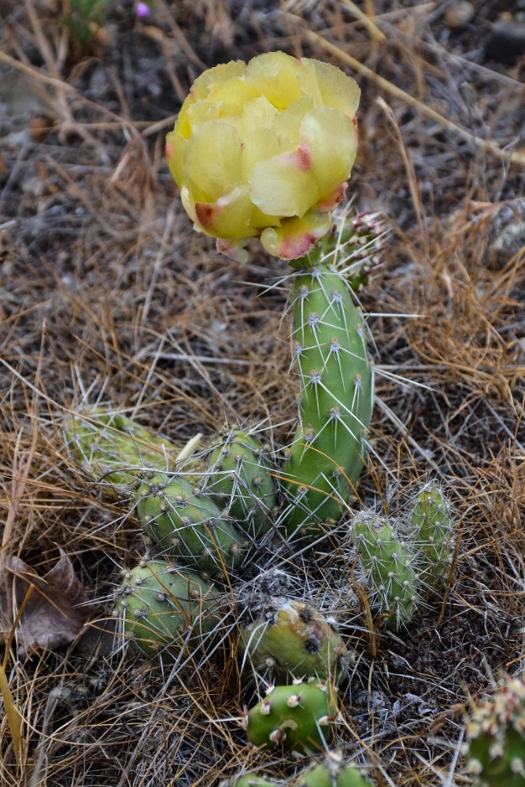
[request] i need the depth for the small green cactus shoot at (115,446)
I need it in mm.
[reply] Roughly 352 mm
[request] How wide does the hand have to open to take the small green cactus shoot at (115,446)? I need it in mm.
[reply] Roughly 22 mm
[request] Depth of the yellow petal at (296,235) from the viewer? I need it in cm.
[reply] Roughly 29.2 cm
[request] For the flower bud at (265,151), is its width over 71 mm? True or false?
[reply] False
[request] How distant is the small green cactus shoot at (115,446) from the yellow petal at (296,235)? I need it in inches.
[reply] Roughly 3.9 in
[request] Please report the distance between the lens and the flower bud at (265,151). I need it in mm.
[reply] Roughly 280 mm
